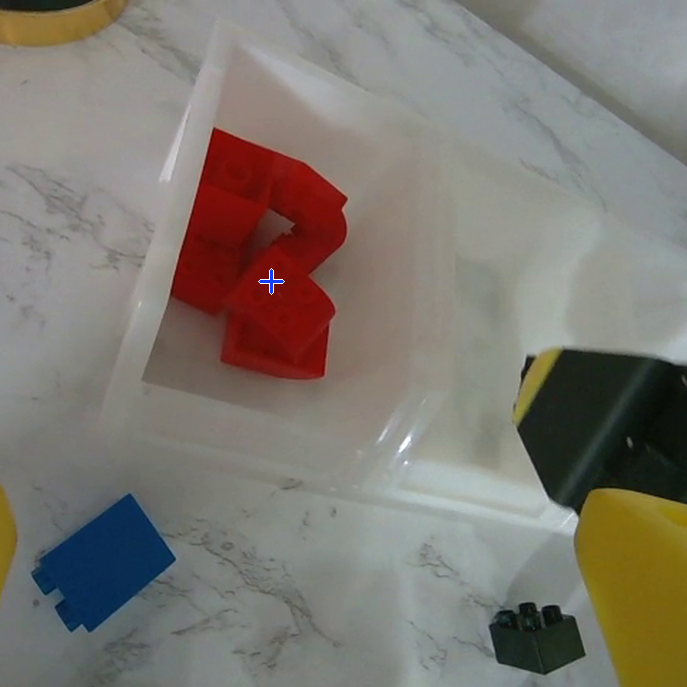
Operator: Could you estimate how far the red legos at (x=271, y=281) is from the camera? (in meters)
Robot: 0.246 metres
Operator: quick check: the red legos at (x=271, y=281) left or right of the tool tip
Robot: Left
